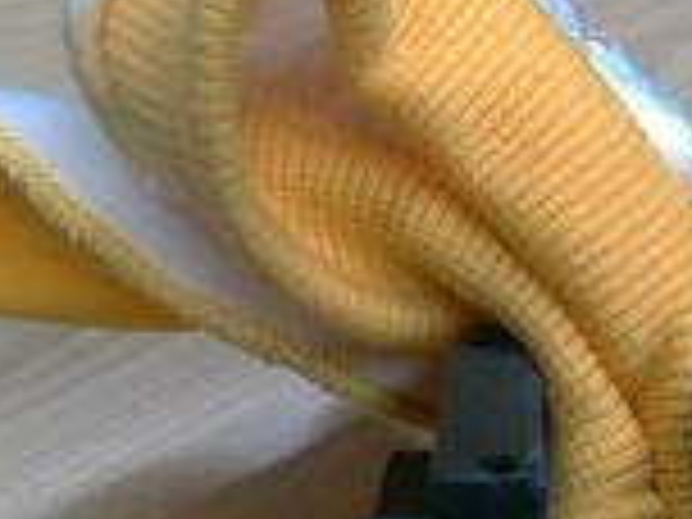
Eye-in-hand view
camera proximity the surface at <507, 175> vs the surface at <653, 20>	the surface at <507, 175>
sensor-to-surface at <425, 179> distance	10 centimetres
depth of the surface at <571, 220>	9 centimetres
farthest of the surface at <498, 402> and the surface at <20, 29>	the surface at <20, 29>
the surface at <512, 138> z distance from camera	9 centimetres
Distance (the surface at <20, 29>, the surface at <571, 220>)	28 centimetres
